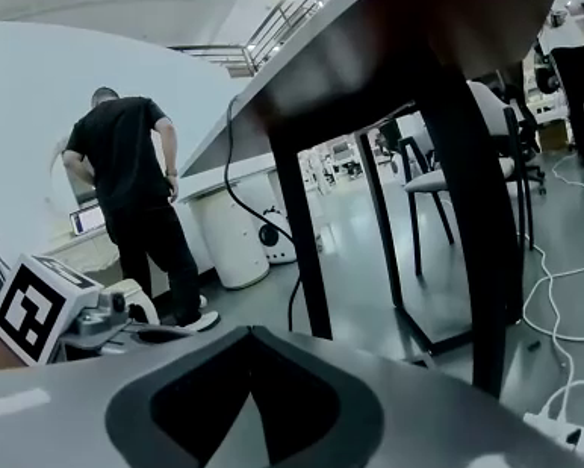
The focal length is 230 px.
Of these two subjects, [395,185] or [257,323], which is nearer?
[257,323]

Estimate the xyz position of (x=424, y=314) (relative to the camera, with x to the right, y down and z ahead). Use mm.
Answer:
(502, 304, 808)

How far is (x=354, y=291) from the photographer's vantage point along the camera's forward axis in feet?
3.767

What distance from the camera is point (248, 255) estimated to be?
5.221ft

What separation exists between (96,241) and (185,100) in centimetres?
151.2

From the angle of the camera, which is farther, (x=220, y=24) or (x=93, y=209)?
(x=220, y=24)

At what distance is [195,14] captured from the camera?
4.131m

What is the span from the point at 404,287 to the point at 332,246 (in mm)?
887

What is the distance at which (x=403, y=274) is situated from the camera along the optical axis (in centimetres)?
111.4

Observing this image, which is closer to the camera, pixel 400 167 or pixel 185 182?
pixel 185 182

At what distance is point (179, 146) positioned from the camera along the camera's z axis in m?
1.803

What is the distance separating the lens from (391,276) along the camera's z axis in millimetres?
851

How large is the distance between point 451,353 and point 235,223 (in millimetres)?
1346

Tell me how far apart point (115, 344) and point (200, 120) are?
2.279 meters

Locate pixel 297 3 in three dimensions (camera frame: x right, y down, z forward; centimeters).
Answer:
(24.9, -411.3, 302.0)

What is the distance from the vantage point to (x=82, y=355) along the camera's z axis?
0.374 ft

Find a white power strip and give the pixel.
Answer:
(574,435)

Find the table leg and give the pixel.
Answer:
[481, 235]

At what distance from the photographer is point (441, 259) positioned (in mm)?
1088
